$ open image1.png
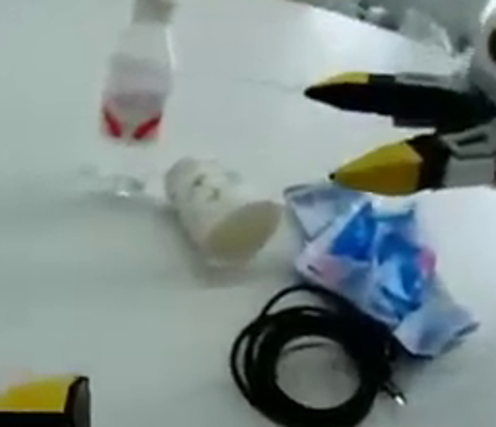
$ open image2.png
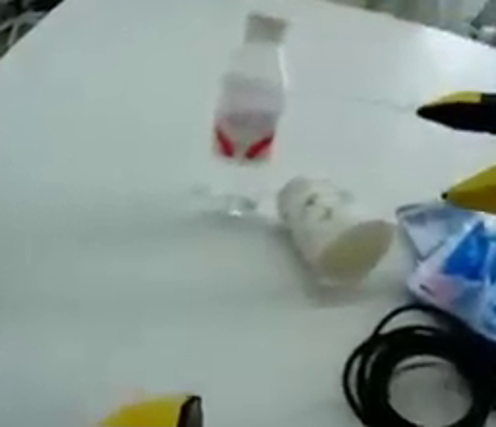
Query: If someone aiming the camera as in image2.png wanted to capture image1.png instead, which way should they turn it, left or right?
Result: right
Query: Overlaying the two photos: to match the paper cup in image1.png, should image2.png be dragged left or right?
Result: left
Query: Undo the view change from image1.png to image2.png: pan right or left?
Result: right
